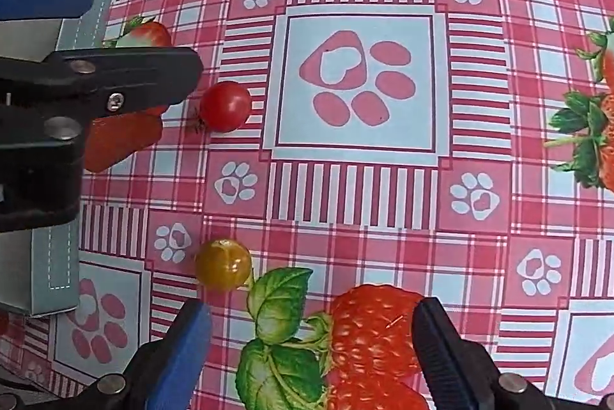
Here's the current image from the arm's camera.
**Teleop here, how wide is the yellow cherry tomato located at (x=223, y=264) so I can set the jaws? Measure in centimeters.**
About 2.3 centimeters.

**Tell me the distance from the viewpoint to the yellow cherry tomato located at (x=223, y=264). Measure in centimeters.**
About 14.3 centimeters.

